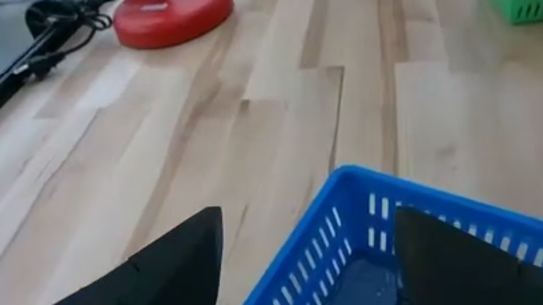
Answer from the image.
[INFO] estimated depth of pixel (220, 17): 497 mm
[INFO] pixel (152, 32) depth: 477 mm
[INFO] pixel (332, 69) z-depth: 388 mm
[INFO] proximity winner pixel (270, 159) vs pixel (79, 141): Pixel (270, 159)
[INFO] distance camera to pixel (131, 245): 288 mm
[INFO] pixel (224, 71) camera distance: 423 mm
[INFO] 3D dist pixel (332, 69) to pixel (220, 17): 177 mm
